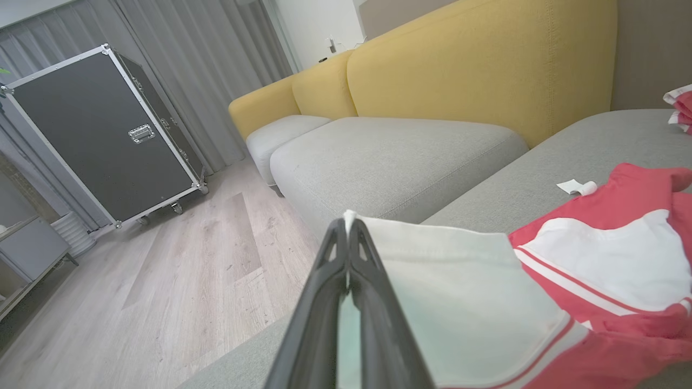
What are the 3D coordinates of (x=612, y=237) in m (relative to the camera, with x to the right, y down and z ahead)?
(0.268, 0.032, 0.254)

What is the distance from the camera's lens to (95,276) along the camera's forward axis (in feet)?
5.681

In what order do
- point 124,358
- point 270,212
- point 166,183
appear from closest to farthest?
point 124,358 → point 270,212 → point 166,183

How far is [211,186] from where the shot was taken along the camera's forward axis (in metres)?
2.683

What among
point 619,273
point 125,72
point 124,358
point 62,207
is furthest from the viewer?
point 62,207

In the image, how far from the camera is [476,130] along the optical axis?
0.726 metres

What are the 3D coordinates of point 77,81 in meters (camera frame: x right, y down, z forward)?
(-1.833, -0.849, 1.694)

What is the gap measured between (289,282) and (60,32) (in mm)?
3462

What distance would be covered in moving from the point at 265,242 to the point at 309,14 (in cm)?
197.2

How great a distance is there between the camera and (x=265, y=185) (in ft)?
6.946

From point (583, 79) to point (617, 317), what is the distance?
72.0cm

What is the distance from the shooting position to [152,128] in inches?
77.65

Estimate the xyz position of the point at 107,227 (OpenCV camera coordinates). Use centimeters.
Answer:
(-259.1, 24.0, 277.3)

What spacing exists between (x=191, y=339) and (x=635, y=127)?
133.8cm

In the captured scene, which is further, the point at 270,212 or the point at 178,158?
the point at 178,158

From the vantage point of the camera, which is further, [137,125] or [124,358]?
[137,125]

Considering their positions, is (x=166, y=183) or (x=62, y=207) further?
(x=62, y=207)

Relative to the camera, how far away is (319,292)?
7.2 centimetres

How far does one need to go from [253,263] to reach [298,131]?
2.833 ft

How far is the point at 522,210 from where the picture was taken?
1.197 feet

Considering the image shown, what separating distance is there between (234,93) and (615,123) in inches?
134.46

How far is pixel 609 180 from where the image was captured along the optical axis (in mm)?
336

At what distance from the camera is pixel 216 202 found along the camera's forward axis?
7.167ft
